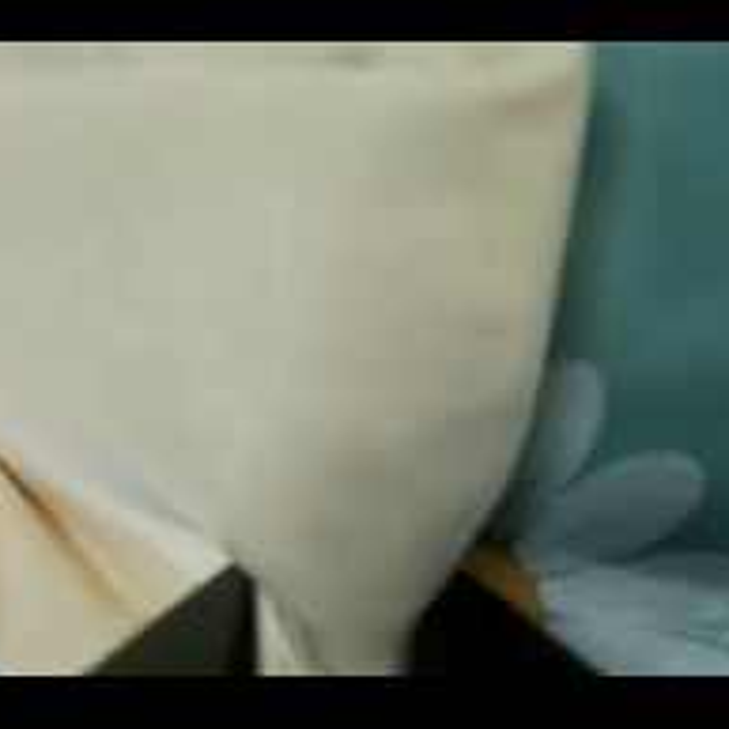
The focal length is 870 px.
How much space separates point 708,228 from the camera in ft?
0.382

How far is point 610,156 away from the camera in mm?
121

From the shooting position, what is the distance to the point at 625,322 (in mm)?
131

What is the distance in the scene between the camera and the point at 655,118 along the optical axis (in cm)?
11.5

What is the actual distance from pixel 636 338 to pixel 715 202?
0.95 inches

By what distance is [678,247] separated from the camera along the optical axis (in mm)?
120

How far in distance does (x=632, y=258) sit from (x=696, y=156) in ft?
0.056

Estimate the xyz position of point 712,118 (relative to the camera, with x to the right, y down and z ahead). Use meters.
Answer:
(0.043, -0.030, 0.110)

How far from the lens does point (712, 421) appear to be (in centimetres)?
13.0

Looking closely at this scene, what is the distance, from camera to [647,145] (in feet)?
0.383

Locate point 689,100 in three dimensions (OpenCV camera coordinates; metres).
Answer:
(0.040, -0.033, 0.111)

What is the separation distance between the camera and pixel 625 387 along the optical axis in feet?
0.446

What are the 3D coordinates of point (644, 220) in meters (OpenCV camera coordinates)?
(0.038, -0.020, 0.122)

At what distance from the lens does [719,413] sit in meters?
0.128
